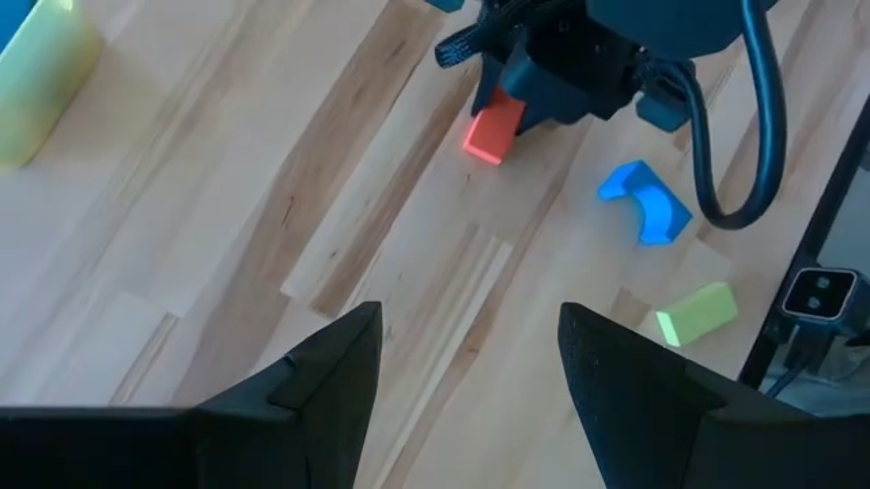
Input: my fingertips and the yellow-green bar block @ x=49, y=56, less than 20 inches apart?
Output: yes
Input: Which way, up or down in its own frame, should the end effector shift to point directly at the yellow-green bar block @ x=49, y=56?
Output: up
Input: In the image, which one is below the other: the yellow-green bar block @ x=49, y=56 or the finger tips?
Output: the finger tips
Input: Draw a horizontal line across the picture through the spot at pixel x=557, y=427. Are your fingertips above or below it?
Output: above
